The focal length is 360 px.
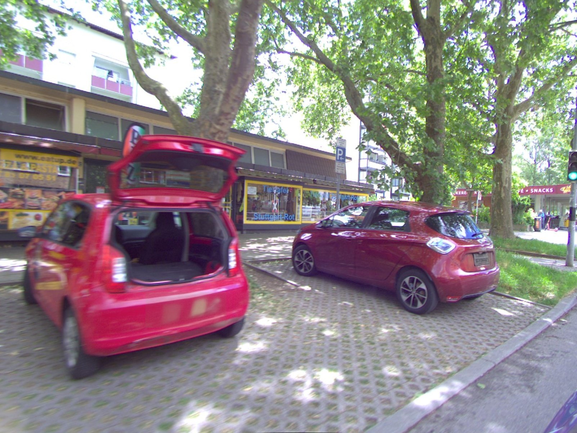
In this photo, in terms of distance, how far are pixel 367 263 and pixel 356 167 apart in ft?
141

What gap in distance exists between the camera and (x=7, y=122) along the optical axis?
945 centimetres

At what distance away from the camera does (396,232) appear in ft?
17.8

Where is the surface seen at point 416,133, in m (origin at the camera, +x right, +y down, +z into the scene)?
(2.96, -1.83, 8.13)

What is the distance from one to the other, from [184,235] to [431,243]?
329 cm

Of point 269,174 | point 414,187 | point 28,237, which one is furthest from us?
point 269,174

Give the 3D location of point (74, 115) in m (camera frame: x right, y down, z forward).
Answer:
(-6.10, -2.76, 10.41)

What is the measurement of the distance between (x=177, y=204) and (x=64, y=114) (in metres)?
9.21

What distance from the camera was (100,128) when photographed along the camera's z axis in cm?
1104

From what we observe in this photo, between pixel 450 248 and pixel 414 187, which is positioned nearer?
pixel 450 248

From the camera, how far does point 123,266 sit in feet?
12.7

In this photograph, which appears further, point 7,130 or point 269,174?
point 269,174

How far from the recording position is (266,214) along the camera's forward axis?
15.1 meters

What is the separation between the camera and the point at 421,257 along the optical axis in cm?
497

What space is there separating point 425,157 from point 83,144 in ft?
29.0

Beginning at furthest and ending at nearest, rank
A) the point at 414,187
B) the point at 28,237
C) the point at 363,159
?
1. the point at 363,159
2. the point at 414,187
3. the point at 28,237

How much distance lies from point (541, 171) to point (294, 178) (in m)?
62.4

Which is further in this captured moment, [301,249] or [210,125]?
[301,249]

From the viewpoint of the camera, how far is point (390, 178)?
8074 millimetres

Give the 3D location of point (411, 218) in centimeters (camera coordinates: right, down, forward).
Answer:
(186, 3, 535)

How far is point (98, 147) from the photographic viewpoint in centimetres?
936

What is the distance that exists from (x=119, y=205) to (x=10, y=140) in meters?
6.80

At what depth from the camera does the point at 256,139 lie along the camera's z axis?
15.3m
